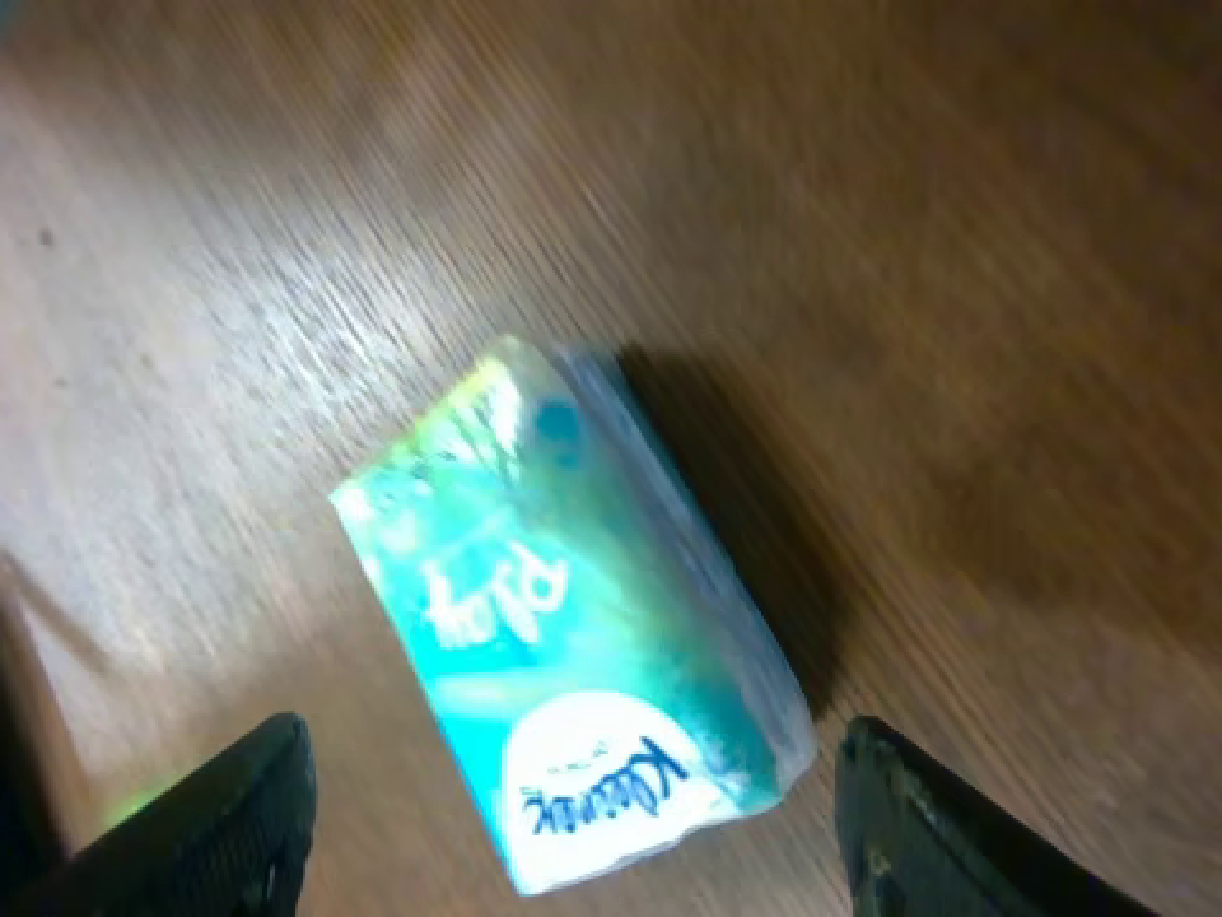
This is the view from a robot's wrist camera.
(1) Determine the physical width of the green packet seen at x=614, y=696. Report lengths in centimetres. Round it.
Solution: 5cm or so.
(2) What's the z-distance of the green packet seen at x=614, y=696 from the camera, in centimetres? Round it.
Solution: It's roughly 12cm from the lens.
